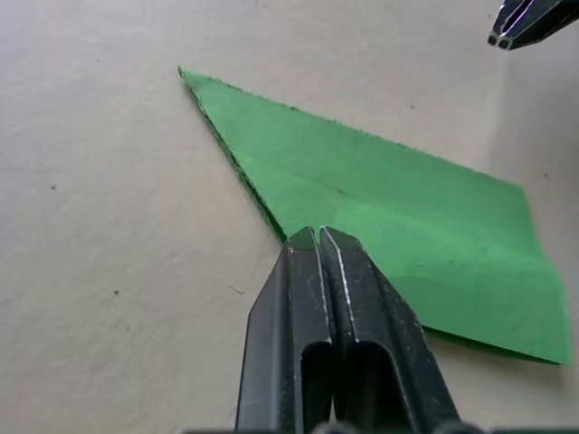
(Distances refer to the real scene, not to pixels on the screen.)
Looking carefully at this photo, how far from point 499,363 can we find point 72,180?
0.144 meters

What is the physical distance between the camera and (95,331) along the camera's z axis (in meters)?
0.090

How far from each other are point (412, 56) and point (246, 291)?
15.0 cm

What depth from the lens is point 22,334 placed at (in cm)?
8.7

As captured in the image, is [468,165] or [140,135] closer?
[140,135]

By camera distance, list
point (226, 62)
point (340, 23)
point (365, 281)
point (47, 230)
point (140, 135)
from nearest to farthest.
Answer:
point (365, 281)
point (47, 230)
point (140, 135)
point (226, 62)
point (340, 23)

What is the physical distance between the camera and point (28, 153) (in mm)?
110

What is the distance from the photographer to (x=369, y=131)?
0.474 feet

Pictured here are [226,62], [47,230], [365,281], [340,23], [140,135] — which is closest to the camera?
[365,281]

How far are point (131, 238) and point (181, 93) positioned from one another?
2.37 inches

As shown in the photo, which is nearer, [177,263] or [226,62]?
[177,263]

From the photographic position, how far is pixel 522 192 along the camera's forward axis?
151mm

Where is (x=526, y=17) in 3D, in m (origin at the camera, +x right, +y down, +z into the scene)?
(0.089, -0.074, 0.131)

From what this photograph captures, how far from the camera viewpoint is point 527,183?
154 mm

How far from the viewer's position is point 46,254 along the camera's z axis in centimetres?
9.7

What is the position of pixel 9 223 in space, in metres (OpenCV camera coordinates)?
(-0.079, 0.002, 0.098)

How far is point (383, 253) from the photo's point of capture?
0.109m

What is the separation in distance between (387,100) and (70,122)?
125 mm

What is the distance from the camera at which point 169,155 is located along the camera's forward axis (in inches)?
4.69

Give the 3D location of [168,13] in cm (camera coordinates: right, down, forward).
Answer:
(-5.3, -8.9, 15.3)

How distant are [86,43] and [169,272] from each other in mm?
101

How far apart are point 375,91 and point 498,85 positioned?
79 millimetres

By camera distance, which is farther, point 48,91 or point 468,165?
point 468,165
